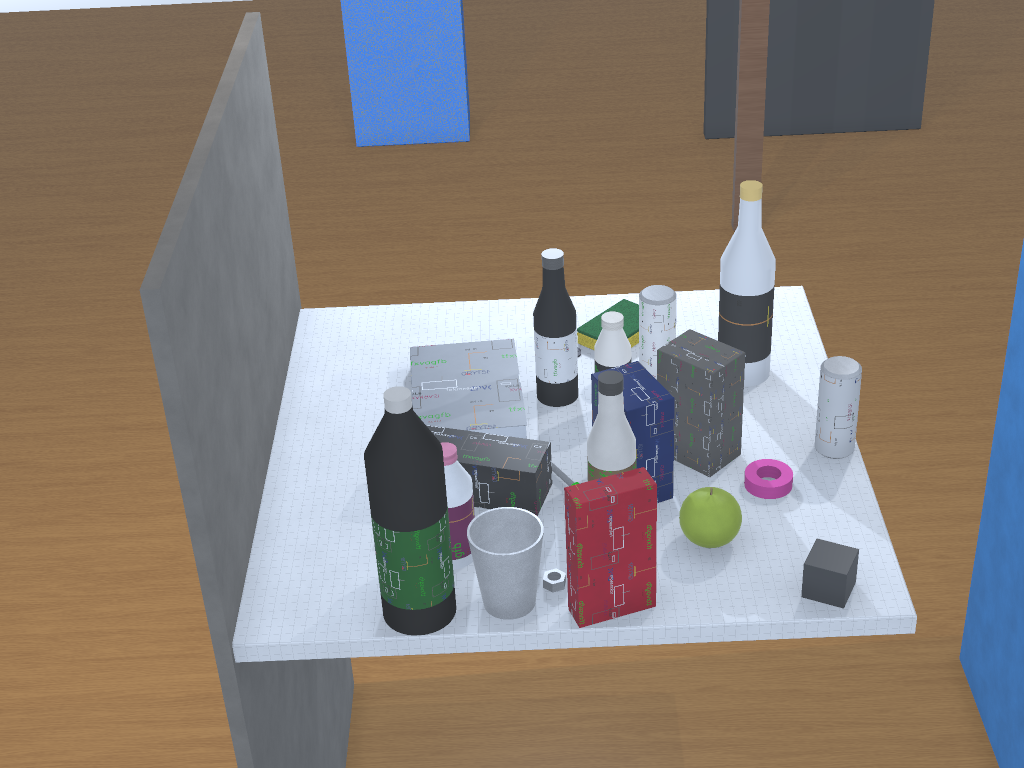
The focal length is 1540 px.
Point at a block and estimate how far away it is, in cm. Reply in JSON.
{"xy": [830, 573], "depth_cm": 178.7}
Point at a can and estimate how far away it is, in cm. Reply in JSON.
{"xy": [838, 407], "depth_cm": 200.3}
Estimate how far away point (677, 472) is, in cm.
204.4
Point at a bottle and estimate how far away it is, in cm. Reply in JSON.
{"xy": [555, 336], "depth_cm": 212.2}
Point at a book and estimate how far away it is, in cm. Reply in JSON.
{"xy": [469, 387], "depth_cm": 217.4}
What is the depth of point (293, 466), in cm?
209.5
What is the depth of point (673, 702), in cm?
284.1
